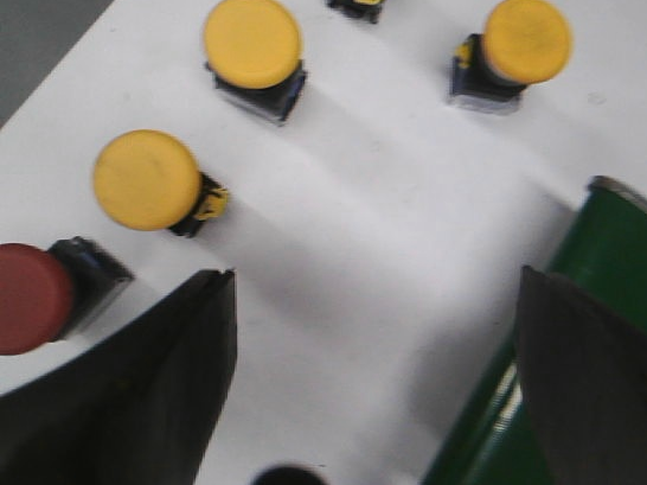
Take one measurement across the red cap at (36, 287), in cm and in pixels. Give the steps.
Physical span ≈ 3.4 cm
Edge pixels: (36, 248), (36, 346)
Span in pixels = 346 - 248 = 98 px
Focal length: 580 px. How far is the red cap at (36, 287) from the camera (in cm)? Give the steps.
Depth = focal length * physical span / span in pixels = 580 * 3.4 / 98 = 20.1 cm
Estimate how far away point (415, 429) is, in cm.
28.7
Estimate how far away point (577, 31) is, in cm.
32.9
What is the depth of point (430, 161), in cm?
30.7
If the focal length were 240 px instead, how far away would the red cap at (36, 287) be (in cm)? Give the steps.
Depth = focal length * physical span / span in pixels = 240 * 3.4 / 98 = 8.3 cm
